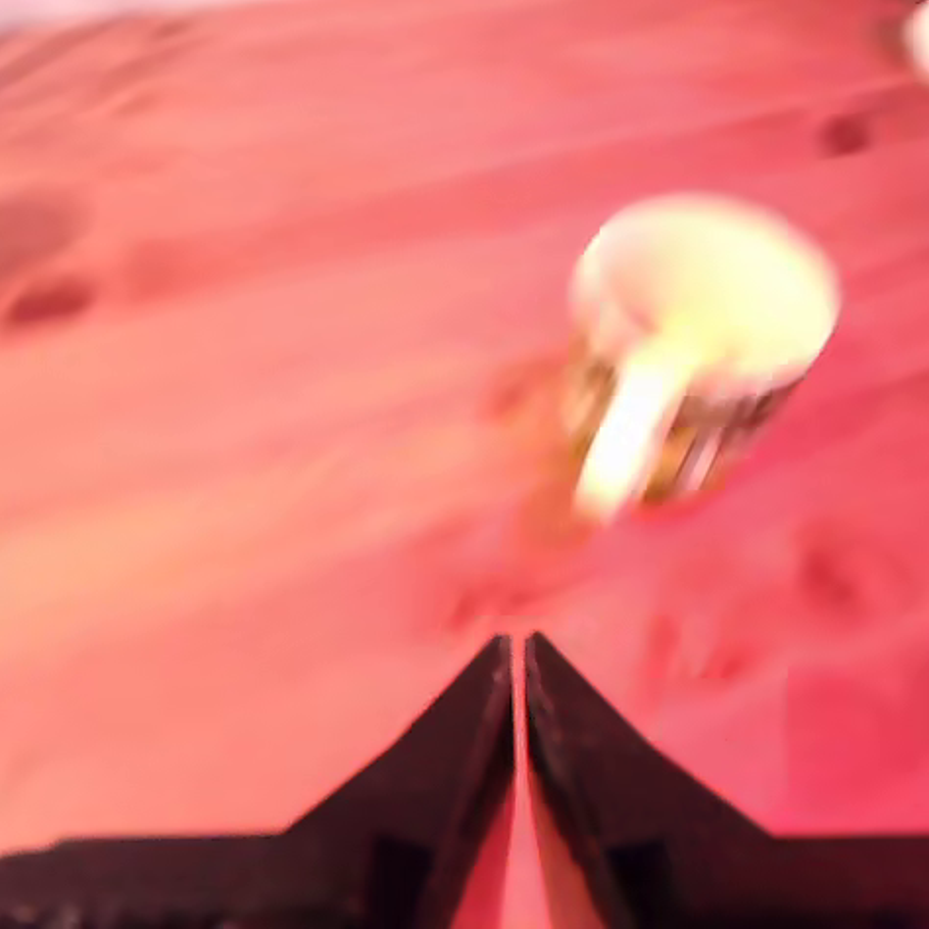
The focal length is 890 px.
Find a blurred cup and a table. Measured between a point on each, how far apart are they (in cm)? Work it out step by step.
Blurred cup: pixel (700, 322), depth ≈ 31.0 cm
Table: pixel (144, 481), depth ≈ 32.2 cm
Difference in the image plane ≈ 20.5 cm
Depth difference = 32.2 - 31.0 = 1.2 cm
Distance = √(difference in the image plane² + depth difference²) = √(20.5² + 1.2²) = 20.5 cm
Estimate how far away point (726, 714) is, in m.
0.288
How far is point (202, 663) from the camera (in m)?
0.285
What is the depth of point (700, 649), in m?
0.300
